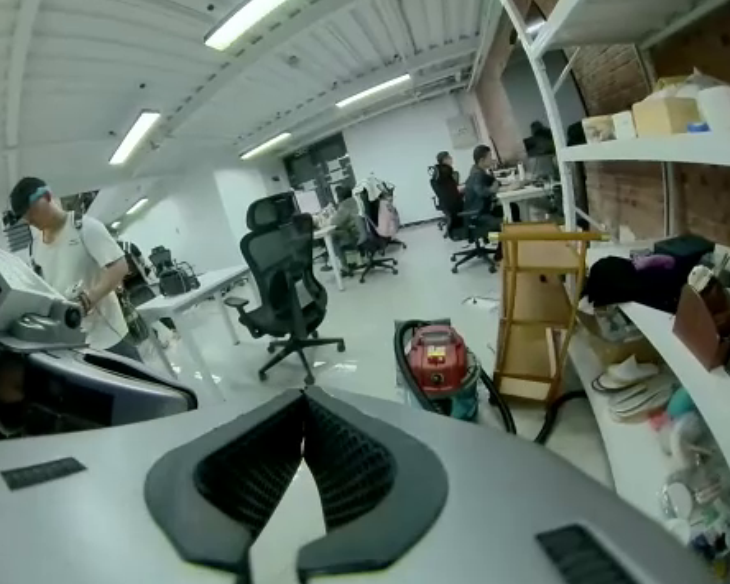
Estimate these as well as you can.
Is it the surface at (471, 328) or the surface at (392, 250) that's farther from the camera?
=> The surface at (392, 250).
How far from the camera would you say the surface at (316, 231) is (feet)? A rough figure will do.
=> 9 feet.
Tell me the distance between the surface at (392, 250) and the surface at (311, 277). [feet] A rough figure will do.
=> 9 feet.
dist the surface at (161, 55) to the surface at (471, 328) (feet)? A rough figure will do.
=> 12 feet.
Distance from camera: which is greater, the surface at (161, 55) or the surface at (209, 315)?
=> The surface at (209, 315).
